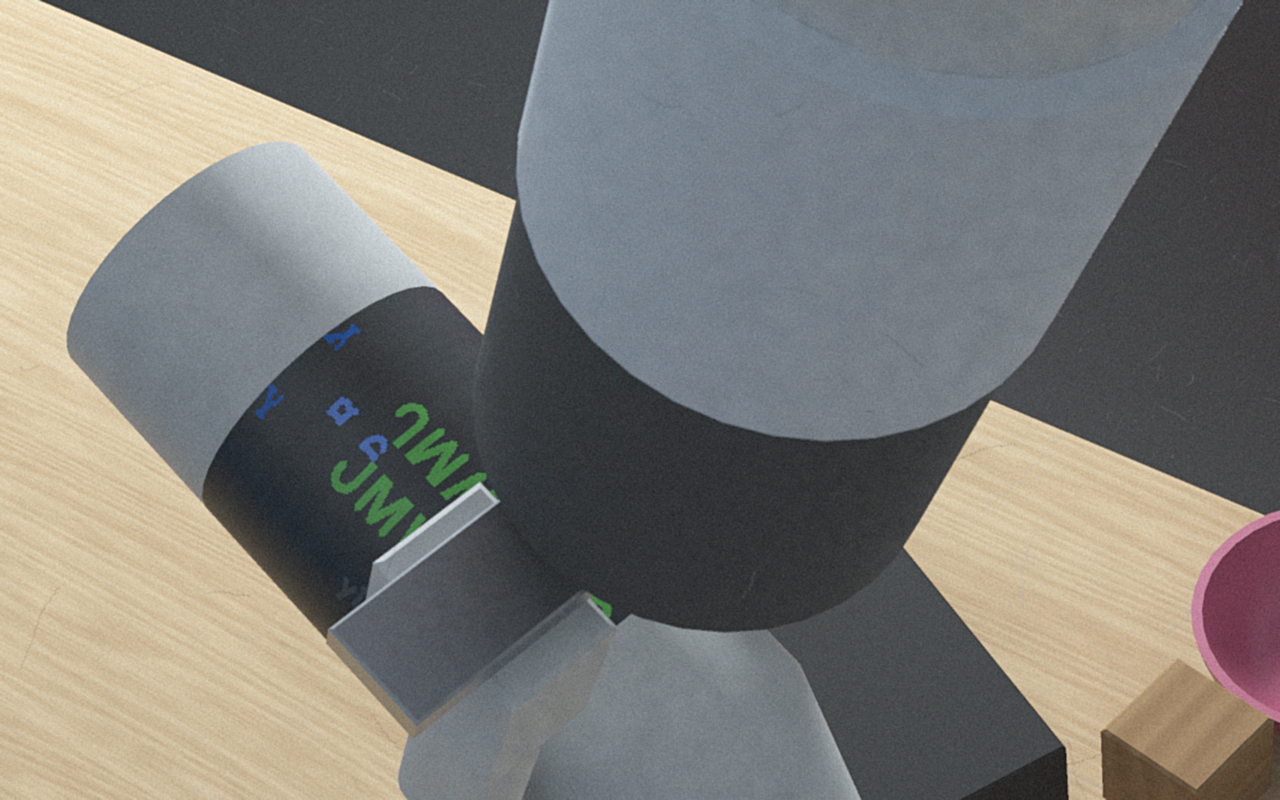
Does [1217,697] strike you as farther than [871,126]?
Yes

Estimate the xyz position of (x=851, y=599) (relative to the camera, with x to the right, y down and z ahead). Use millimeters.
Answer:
(61, 58, 818)

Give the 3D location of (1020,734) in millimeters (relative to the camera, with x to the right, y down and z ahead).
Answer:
(105, 92, 777)

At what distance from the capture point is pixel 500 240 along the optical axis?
0.98 meters

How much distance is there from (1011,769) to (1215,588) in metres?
0.09

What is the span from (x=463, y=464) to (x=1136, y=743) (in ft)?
1.05

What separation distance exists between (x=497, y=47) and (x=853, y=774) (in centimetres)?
140.4

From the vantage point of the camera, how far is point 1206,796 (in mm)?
754

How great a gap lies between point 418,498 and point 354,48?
1681 millimetres

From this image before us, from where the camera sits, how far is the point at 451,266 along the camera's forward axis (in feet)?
3.21

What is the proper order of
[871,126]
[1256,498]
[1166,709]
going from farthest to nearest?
[1256,498], [1166,709], [871,126]

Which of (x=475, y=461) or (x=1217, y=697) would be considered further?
(x=1217, y=697)

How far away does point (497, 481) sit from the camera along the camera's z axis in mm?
406

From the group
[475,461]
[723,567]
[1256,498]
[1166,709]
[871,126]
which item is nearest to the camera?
[871,126]

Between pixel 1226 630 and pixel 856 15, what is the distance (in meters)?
0.56

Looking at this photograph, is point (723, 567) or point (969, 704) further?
point (969, 704)

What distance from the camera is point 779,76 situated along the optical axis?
0.943 feet

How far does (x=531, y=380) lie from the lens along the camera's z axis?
37.7 cm

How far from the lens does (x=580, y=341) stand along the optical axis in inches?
14.04

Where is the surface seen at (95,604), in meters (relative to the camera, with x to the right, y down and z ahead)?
(-0.172, 0.065, 0.893)

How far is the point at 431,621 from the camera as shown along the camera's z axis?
0.40 meters

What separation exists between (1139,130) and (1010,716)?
0.50m

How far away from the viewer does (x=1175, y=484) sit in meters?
0.87
